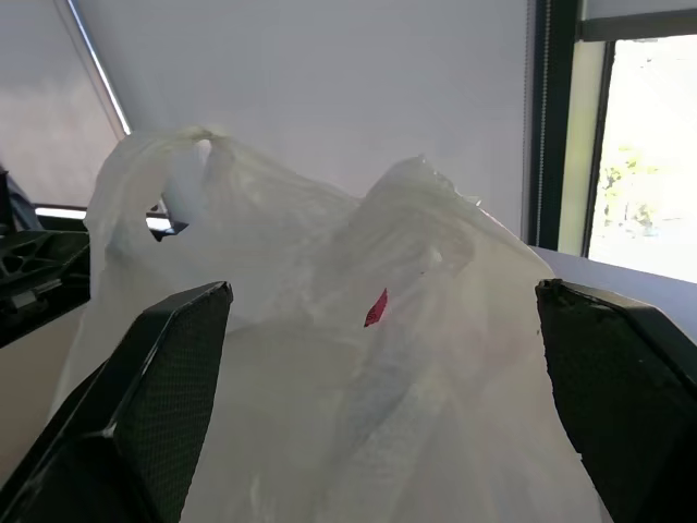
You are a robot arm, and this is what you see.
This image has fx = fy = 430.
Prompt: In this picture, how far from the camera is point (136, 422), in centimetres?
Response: 6.0

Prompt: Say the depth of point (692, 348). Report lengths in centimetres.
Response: 6.9

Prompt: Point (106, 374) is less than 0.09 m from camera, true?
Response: Yes

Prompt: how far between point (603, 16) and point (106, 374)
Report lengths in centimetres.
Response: 76.4

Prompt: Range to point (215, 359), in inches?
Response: 3.7

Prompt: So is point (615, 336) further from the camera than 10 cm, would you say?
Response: No

